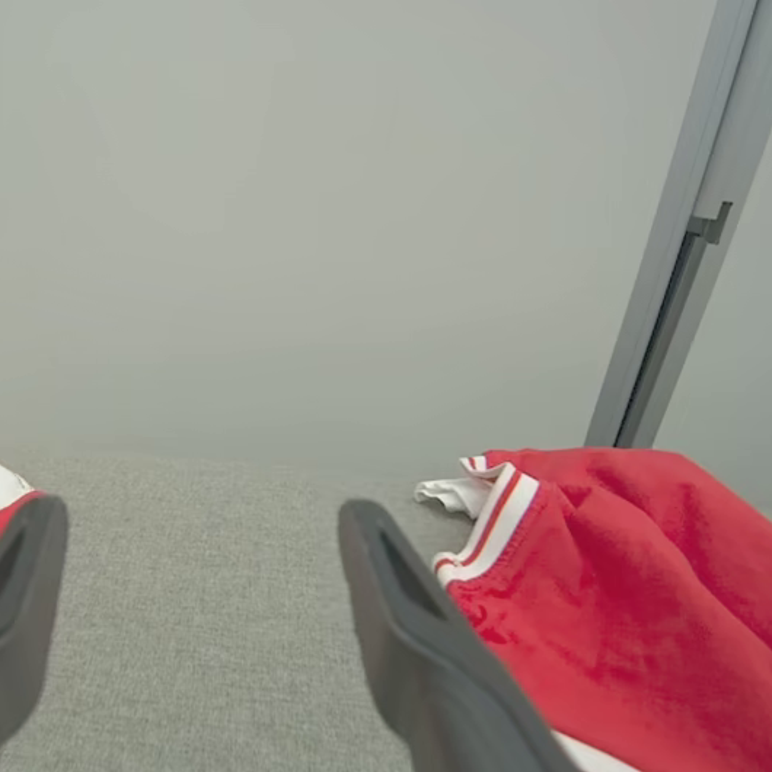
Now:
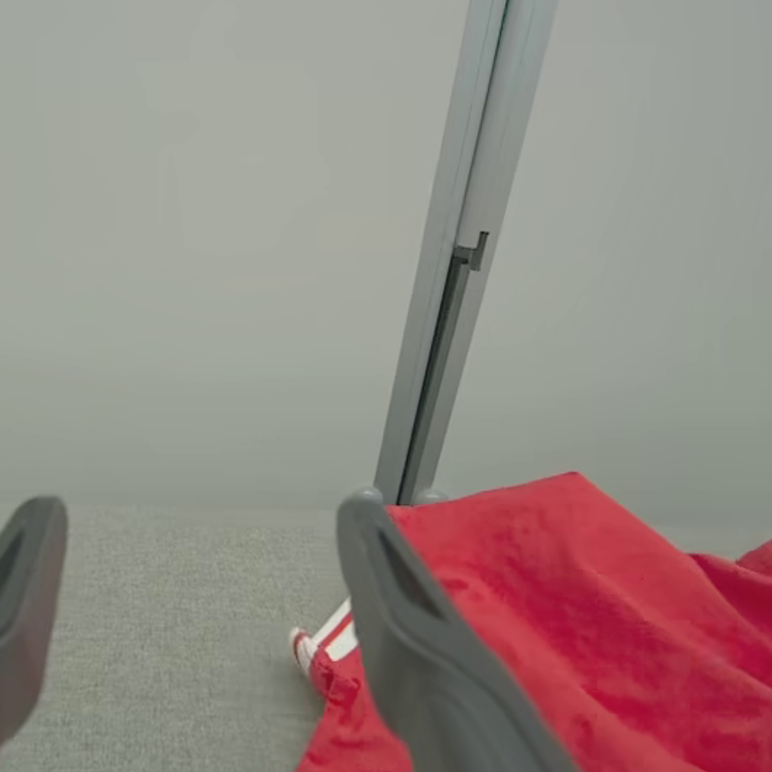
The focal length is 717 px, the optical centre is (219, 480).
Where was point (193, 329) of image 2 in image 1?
[398, 300]
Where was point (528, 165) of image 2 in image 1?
out of view
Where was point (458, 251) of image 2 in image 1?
[694, 223]
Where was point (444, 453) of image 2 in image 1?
[655, 439]
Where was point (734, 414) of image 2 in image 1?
out of view
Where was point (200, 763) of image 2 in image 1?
hidden
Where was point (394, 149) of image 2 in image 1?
[631, 113]
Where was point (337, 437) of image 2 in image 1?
[538, 416]
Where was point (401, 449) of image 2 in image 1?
[607, 432]
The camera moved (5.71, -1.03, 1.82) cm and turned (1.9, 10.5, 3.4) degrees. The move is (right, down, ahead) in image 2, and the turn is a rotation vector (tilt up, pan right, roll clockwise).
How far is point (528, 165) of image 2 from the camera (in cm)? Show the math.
Same point in image 1: out of view, so can't triangulate
Depth ~ 61.0 cm
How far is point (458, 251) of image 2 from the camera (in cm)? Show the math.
Same point in image 1: (694, 223)
Lens distortion: too large to triangulate
Depth ~ 65.2 cm
